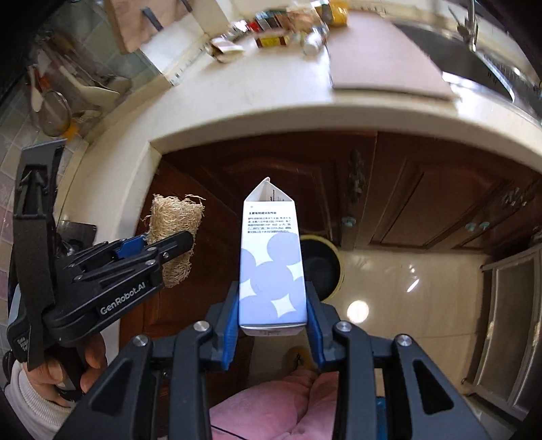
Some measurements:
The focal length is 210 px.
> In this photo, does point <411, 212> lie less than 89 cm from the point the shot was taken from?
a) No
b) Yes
b
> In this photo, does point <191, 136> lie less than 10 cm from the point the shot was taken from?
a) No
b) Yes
a
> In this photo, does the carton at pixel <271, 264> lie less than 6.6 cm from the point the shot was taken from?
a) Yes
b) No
b
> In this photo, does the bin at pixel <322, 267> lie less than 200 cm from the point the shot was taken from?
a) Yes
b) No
a
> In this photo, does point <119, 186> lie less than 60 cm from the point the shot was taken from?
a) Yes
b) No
a
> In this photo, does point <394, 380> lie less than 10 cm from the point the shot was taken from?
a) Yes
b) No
a
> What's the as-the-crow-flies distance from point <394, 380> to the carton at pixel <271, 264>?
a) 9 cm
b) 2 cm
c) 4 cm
a
